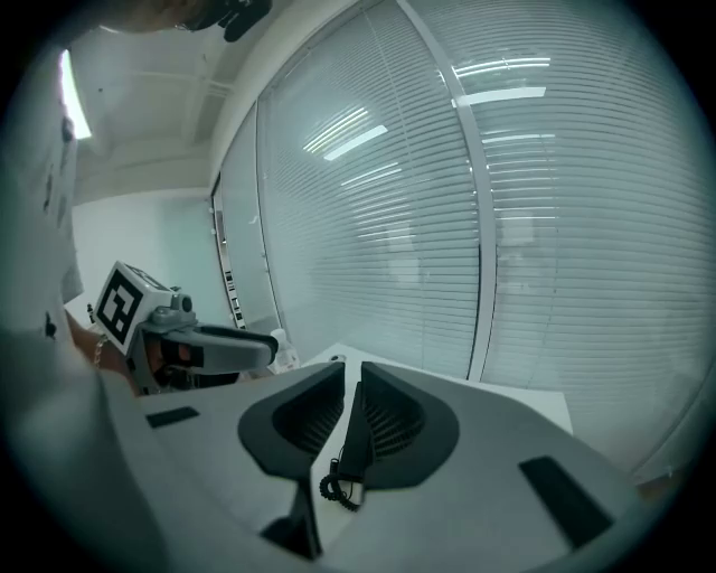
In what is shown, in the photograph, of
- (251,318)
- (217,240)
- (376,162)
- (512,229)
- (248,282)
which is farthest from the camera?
(217,240)

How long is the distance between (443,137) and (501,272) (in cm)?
36.0

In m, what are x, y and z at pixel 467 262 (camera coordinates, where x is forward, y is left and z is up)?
(0.371, -0.265, 0.052)

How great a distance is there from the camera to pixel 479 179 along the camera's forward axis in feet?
0.911

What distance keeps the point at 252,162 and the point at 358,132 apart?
0.906 m

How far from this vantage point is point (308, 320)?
0.859 meters

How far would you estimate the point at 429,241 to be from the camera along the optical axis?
0.417m

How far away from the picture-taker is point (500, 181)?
10.73 inches

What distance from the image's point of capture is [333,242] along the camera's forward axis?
0.617m

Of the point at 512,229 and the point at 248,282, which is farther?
the point at 248,282

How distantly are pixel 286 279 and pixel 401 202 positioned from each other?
0.708 m

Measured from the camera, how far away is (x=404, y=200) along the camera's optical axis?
1.406 feet

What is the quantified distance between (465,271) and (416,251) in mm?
139

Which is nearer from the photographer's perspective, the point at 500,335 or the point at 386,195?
the point at 500,335

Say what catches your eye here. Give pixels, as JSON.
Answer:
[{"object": "thin slit", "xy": [352, 382]}, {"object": "phone", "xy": [355, 447]}]

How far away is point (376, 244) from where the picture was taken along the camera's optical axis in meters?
0.515

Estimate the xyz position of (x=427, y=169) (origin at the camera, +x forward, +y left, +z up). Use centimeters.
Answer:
(36.8, -17.7, 29.2)

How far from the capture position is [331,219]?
59.9 cm
